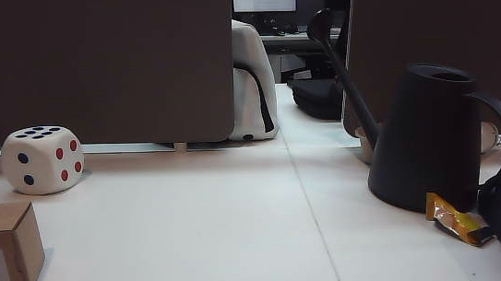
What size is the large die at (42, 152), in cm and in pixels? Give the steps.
Physical span ≈ 10.1 cm
Edge pixels: (42, 126), (42, 193)
Span in the image = 193 - 126 = 67 px
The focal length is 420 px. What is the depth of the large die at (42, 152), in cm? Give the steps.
Depth = focal length × physical span / span in the image = 420 × 10.1 / 67 = 63.3 cm
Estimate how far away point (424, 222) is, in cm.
52.8
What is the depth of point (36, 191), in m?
0.600
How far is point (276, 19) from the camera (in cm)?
421.7
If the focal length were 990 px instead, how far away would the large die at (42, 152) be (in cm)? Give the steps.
Depth = focal length × physical span / span in the image = 990 × 10.1 / 67 = 149.2 cm
